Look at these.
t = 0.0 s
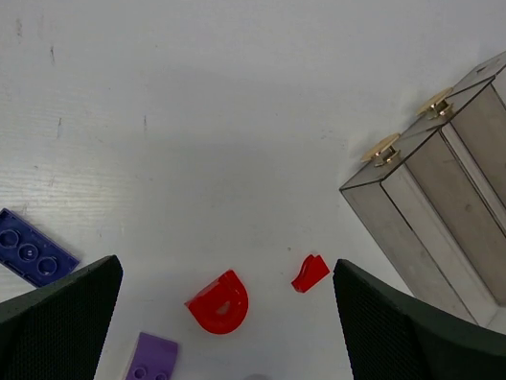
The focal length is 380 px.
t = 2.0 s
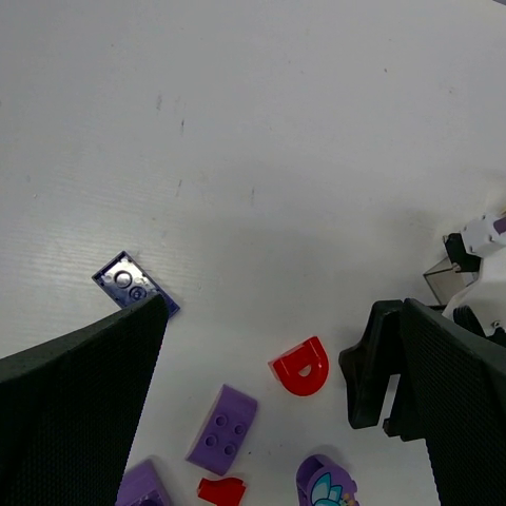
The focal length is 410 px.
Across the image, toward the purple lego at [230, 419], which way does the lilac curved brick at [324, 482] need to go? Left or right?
left
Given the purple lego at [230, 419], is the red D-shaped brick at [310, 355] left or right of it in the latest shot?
right
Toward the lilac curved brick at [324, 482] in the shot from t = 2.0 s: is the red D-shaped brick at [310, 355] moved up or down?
down
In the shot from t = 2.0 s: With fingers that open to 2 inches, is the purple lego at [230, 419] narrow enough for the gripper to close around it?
yes
